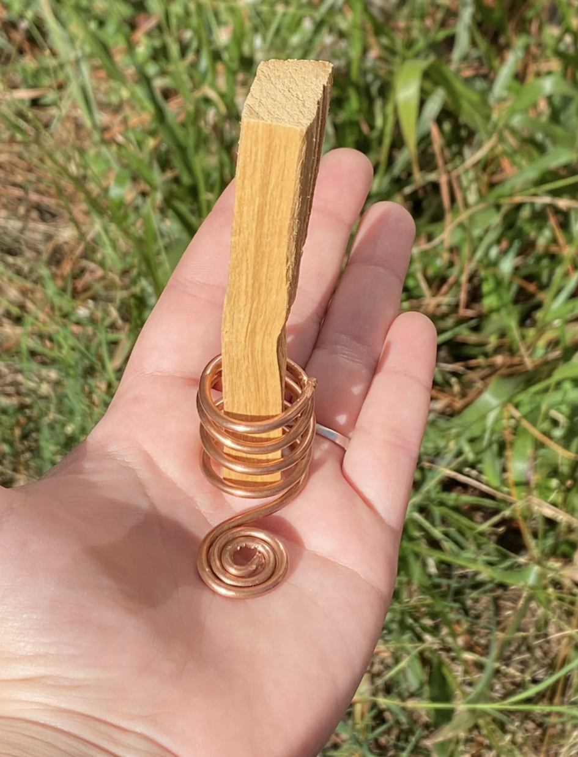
The overall length of the palo santo stick at pixel (270, 230) works out to 8.8 cm.
The camera sees the palo santo stick at pixel (270, 230) at a depth of 24.8 cm.
From the image, the width of the palo santo stick at pixel (270, 230) is estimated at 1.5 cm.
